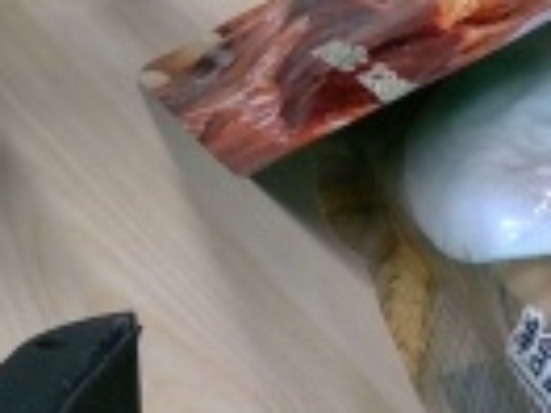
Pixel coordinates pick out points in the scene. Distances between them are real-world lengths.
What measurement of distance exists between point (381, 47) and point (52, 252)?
111mm

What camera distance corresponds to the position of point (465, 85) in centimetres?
18.6

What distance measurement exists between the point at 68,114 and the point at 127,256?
0.255 ft

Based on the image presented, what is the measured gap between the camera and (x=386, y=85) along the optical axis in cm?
18.6

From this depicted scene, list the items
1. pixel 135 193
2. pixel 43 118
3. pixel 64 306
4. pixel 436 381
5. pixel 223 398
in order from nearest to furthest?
1. pixel 436 381
2. pixel 223 398
3. pixel 64 306
4. pixel 135 193
5. pixel 43 118

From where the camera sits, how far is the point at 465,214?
0.158 m

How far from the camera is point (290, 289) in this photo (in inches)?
8.48

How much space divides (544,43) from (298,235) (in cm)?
7.6

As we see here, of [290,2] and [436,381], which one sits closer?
[436,381]

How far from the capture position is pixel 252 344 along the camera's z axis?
0.207 metres

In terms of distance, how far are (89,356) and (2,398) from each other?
11mm

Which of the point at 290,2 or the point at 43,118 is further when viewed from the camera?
the point at 43,118

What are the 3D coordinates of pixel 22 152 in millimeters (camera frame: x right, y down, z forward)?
(-78, -16, 296)

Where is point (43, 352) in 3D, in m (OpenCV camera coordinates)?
(-0.022, 0.014, 0.088)

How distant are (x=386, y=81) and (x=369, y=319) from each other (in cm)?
5.2

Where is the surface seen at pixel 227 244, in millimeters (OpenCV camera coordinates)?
(-12, 10, 234)

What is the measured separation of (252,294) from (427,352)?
0.071 meters

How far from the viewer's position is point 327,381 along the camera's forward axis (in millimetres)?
192

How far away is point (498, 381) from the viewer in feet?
0.452

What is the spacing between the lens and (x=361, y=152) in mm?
211

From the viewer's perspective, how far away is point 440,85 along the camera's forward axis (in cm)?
19.1

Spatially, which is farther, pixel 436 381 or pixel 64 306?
pixel 64 306

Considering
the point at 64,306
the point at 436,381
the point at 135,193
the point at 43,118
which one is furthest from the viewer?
the point at 43,118
